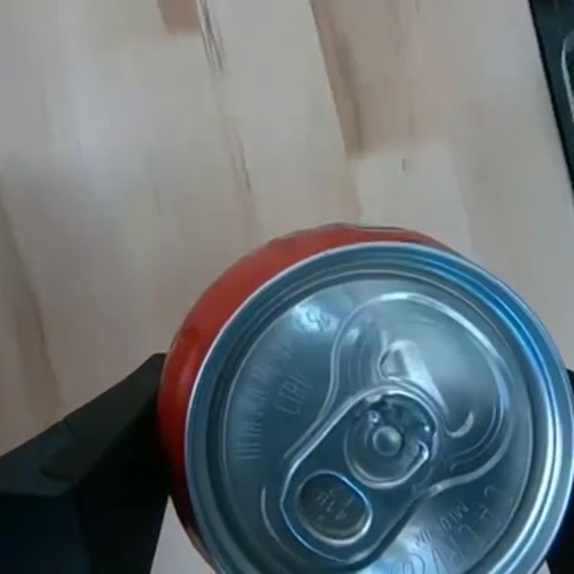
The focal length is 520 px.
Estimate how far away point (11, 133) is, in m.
0.172
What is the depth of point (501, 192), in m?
0.208
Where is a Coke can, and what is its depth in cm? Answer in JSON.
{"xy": [369, 412], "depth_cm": 7.0}
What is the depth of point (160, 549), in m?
0.181
